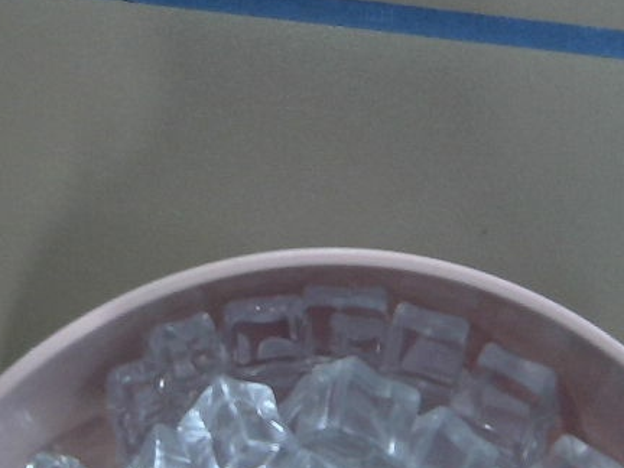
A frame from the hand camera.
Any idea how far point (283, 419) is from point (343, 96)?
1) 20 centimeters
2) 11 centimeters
2
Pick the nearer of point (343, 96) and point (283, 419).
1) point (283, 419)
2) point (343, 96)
1
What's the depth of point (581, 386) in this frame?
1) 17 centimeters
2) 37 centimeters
1
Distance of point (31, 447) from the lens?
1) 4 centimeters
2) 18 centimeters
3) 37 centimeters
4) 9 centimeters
2
